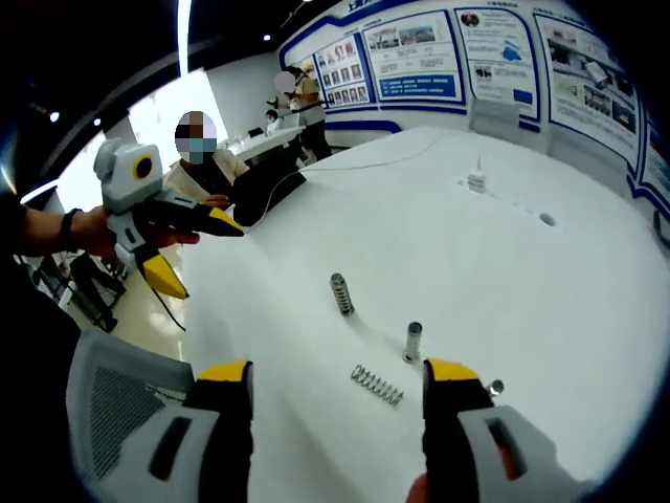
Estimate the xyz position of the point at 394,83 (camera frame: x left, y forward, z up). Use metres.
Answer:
(-0.627, 1.863, 2.008)

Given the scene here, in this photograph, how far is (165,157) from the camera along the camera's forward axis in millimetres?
2661

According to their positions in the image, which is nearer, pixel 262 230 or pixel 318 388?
pixel 318 388

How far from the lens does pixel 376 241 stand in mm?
330

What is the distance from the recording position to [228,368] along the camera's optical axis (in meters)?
0.079

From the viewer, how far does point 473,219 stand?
1.039 ft

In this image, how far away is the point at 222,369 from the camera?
0.077m

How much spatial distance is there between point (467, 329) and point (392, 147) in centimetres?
67.9

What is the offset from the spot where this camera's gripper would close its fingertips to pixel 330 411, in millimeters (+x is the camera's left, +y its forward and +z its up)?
(12, 43, -78)

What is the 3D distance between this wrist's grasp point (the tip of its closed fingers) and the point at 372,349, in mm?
93

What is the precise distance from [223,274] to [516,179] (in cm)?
68.9

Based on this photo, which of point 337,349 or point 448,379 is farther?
point 337,349

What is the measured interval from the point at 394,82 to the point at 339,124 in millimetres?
1373

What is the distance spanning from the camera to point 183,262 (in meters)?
0.441

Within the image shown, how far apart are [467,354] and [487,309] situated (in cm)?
6.1

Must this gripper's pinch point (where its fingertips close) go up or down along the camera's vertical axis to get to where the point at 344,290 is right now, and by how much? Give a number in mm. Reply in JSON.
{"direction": "up", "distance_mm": 30}

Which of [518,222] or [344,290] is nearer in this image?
[344,290]

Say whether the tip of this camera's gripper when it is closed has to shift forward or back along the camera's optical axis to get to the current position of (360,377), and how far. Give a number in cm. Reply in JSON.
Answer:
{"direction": "forward", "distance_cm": 6.3}

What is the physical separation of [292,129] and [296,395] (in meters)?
2.222

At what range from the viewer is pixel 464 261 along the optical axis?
0.854 feet

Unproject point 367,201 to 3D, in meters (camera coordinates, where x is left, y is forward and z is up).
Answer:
(-0.057, 0.426, 0.115)

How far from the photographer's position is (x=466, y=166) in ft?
1.572

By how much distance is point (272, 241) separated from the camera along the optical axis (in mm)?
398

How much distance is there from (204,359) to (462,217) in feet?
1.473

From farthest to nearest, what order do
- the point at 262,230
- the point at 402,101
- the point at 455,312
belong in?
the point at 402,101 → the point at 262,230 → the point at 455,312

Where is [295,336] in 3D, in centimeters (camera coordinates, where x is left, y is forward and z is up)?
(5.0, 23.8, -8.8)

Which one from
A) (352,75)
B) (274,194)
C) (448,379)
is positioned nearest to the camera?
(448,379)
